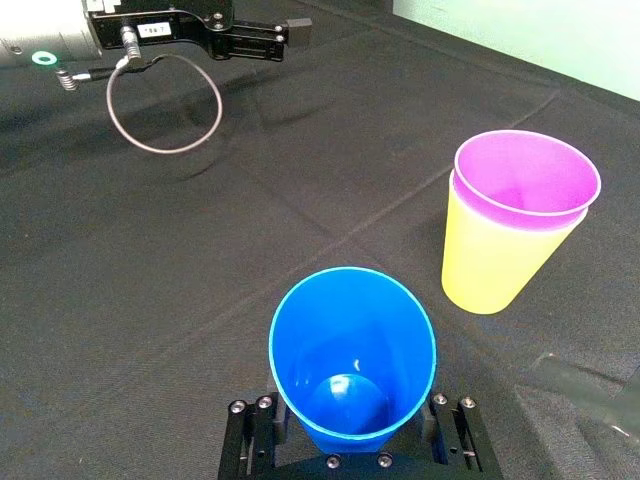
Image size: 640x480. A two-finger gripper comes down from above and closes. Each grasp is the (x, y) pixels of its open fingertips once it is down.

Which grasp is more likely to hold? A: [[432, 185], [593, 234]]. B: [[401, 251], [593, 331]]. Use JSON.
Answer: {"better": "A", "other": "misses"}

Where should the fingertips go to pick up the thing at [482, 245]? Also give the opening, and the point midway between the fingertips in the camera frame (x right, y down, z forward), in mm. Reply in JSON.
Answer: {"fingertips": [[427, 187], [595, 243]], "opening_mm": 85, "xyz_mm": [94, -17, 203]}

